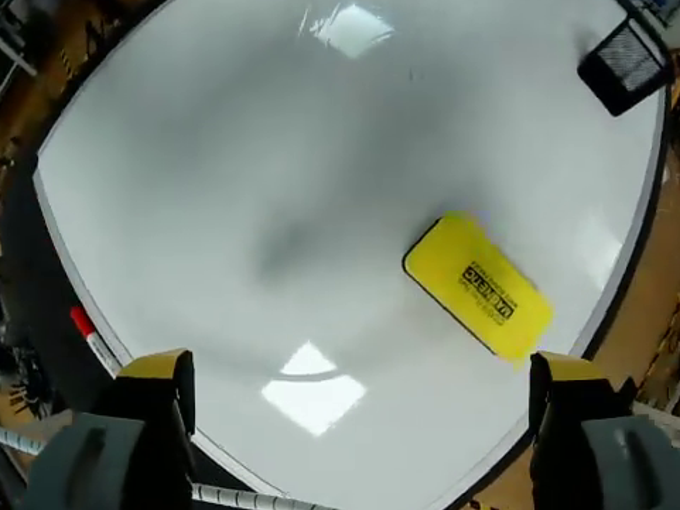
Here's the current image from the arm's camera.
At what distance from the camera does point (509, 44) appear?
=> 20.2 centimeters.
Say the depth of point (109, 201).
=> 20.6 centimeters.
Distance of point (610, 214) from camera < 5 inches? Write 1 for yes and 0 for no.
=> 0
